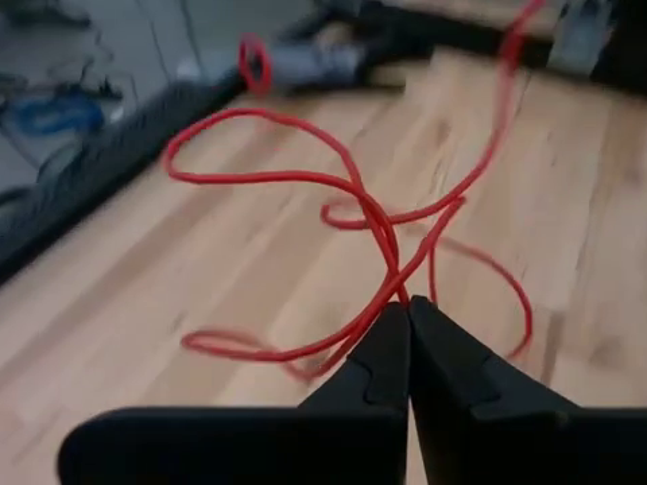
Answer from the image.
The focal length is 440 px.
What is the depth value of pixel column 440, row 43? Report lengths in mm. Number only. 535
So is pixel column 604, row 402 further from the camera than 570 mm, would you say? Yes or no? no
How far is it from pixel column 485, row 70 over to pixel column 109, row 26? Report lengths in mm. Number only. 2531
